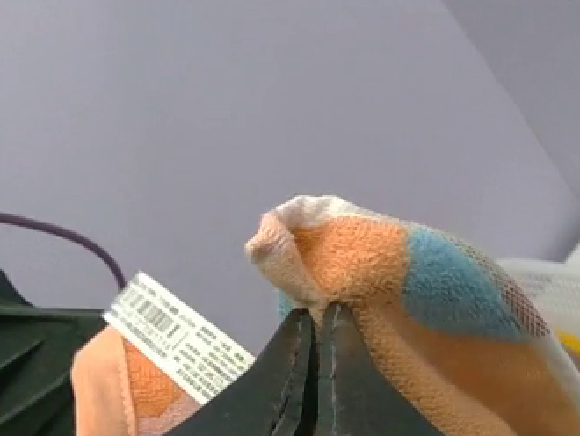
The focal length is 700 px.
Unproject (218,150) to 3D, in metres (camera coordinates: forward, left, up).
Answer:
(0.793, 0.079, 0.076)

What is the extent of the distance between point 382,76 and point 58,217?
0.419 metres

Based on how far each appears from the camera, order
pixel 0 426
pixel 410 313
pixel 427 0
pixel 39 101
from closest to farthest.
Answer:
pixel 410 313 → pixel 0 426 → pixel 39 101 → pixel 427 0

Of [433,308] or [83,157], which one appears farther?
[83,157]

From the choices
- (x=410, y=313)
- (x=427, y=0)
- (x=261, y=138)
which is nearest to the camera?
(x=410, y=313)

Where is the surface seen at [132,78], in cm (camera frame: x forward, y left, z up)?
(75.7, 16.6, 14.8)

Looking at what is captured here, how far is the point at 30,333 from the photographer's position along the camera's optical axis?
0.272m

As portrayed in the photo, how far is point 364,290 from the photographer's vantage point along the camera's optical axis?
14.3 centimetres

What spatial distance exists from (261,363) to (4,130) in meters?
0.671

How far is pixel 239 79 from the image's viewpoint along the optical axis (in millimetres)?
802

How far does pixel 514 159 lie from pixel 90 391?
829mm

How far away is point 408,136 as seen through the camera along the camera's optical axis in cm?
88.8

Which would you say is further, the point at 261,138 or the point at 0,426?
the point at 261,138

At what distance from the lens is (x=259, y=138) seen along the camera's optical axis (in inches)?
31.94

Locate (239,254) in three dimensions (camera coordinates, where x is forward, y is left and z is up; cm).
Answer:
(80.5, 5.6, -4.2)

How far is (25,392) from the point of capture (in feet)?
0.864

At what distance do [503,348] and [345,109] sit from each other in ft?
2.359

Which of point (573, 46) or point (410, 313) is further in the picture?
point (573, 46)

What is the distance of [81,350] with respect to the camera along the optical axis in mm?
235

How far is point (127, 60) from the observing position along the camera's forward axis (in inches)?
29.72

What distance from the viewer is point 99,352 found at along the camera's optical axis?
23.1cm

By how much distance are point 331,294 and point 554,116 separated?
87.2 cm

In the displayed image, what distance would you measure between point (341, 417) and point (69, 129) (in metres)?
0.697
